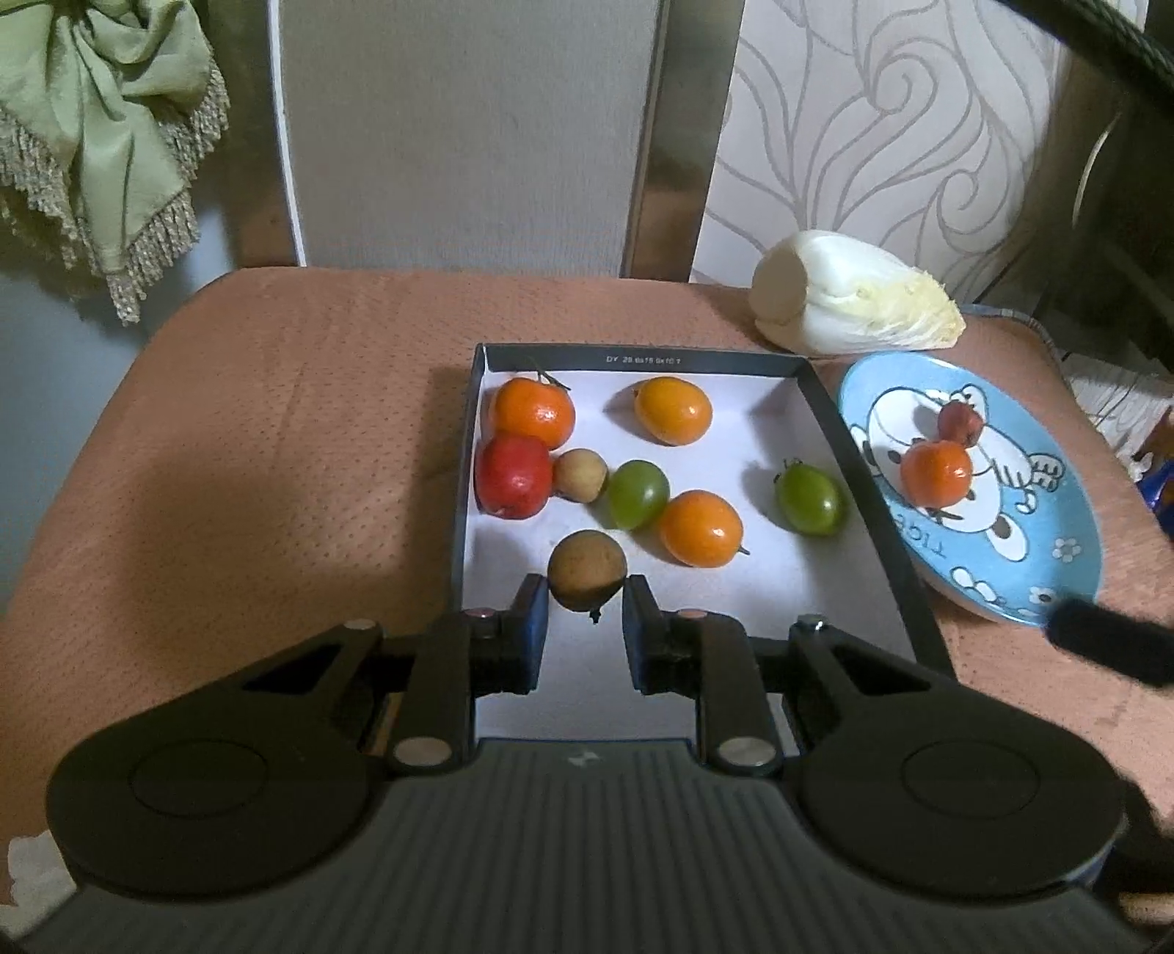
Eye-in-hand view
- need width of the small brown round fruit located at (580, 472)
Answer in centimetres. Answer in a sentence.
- The estimated width of the small brown round fruit located at (580, 472) is 2.2cm.
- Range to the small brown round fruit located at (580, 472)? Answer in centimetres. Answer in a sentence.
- In this image, the depth of the small brown round fruit located at (580, 472) is roughly 22.6cm.
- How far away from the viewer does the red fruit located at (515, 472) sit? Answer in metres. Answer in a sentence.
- The z-distance from the camera to the red fruit located at (515, 472) is 0.213m.
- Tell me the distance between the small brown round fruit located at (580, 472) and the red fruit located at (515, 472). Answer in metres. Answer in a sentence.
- The red fruit located at (515, 472) lies at a distance from the small brown round fruit located at (580, 472) of about 0.028m.
